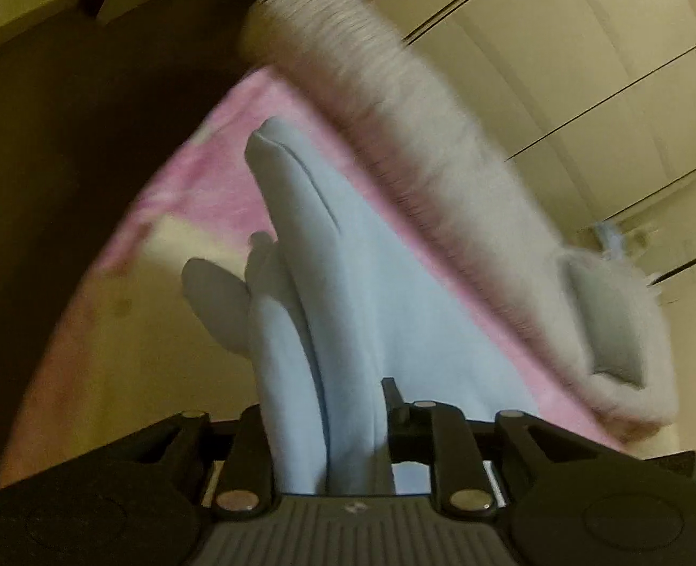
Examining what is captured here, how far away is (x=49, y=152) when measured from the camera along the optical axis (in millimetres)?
708

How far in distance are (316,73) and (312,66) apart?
13 mm

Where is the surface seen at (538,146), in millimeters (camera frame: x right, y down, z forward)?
(929, -675, 1708)

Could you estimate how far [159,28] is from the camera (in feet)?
3.463

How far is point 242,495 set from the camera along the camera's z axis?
0.061 metres

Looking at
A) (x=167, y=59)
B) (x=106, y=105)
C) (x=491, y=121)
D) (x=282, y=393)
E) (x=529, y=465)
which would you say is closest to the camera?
(x=529, y=465)

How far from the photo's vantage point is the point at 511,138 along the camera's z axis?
170.2cm

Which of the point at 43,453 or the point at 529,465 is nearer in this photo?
the point at 529,465

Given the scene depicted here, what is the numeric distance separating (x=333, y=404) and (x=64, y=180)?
0.945 m

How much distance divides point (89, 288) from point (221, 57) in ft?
4.265

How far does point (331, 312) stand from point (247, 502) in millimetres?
54

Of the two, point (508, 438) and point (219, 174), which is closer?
point (508, 438)

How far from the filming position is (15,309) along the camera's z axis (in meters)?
0.579

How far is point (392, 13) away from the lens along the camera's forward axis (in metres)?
1.378

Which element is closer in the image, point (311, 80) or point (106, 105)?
point (311, 80)

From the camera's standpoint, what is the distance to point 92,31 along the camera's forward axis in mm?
855

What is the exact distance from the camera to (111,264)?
0.842 ft

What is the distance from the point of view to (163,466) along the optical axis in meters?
0.066

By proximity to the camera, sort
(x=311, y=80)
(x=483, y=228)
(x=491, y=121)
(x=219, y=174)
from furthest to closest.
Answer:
1. (x=491, y=121)
2. (x=483, y=228)
3. (x=311, y=80)
4. (x=219, y=174)

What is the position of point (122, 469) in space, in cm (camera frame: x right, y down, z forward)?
(-4.4, 3.6, 6.2)

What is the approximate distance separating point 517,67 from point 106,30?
1536 mm

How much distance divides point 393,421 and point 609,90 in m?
1.936

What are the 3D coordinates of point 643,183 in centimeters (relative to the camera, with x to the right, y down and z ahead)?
(170.4, -59.0, 178.4)
